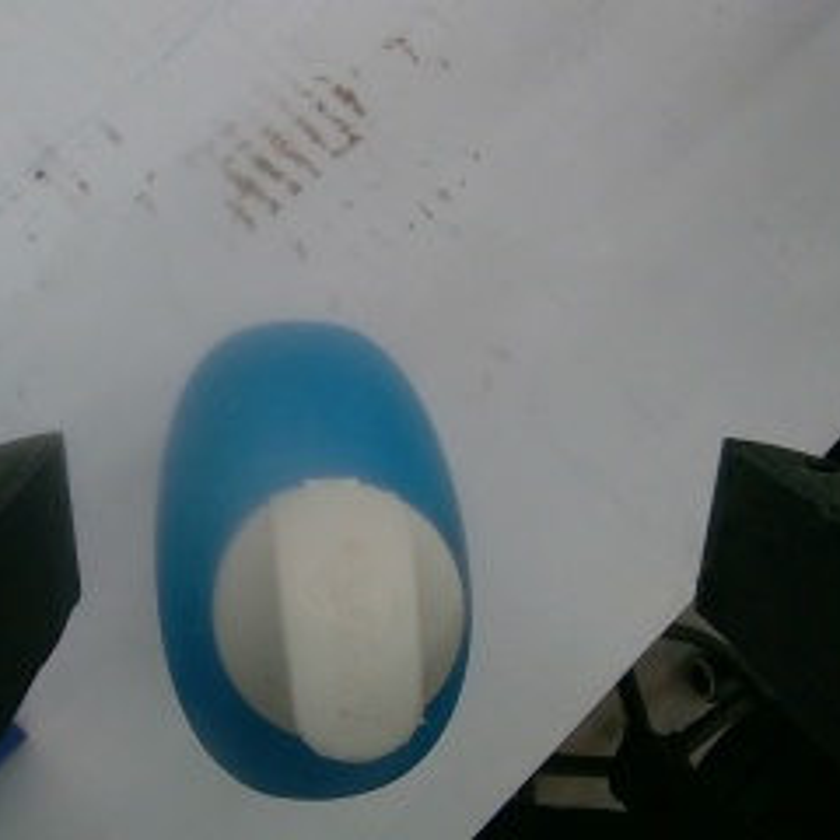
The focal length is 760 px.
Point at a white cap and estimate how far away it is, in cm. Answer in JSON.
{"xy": [341, 603], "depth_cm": 8.9}
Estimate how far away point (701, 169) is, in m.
0.320
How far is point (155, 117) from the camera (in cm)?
29.7
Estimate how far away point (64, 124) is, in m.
0.293
